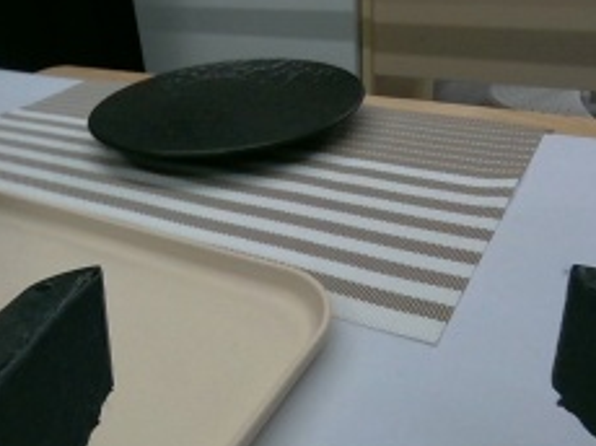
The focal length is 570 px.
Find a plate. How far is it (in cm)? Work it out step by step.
Position in the image: (229, 107)
Edges: (88, 124), (364, 94)
Size in the image = sqrt((364 - 88)^2 + (124 - 94)^2) = 278 px
Real size ≈ 20.1 cm
Depth = focal length * real size / size in the image = 570 * 20.1 / 278 = 41.2 cm
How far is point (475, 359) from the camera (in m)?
0.216
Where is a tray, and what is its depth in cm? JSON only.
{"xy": [164, 322], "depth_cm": 24.6}
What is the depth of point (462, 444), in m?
0.185
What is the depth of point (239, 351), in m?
0.227
